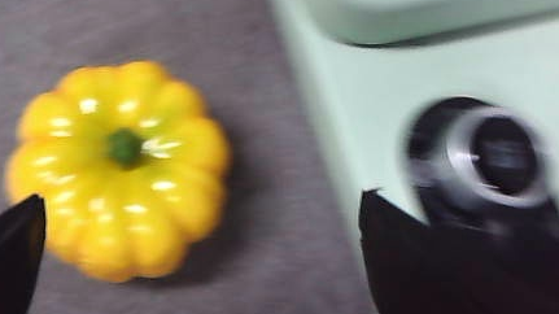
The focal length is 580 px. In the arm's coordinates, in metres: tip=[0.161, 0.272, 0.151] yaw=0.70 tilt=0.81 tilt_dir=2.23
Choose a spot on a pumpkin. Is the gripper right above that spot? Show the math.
Pumpkin: at (121, 166)
Going straight down, the gripper lands at: (186, 277)
Error right in the image ≈ -0.025 m
Error up in the image ≈ 0.032 m
Image right, in the arm's axes = (cos(yaw), sin(yaw)) = (cos(0.70), sin(0.70)) = (0.765, 0.644)
Image up, in the arm's axes = (-sin(yaw), cos(yaw)) = (-0.644, 0.765)
Move = error right × image right + error up × image up = -0.025 × (0.765, 0.644) + 0.032 × (-0.644, 0.765) = (-0.040, 0.008) m
Target = tip + move = (0.161, 0.272) + (-0.040, 0.008) = (0.121, 0.280) m
Distance to move = √((-0.040)² + 0.008²) = 0.041 m
Lined up (within 0.02 m)? 0.041 ≥ 0.02, so no
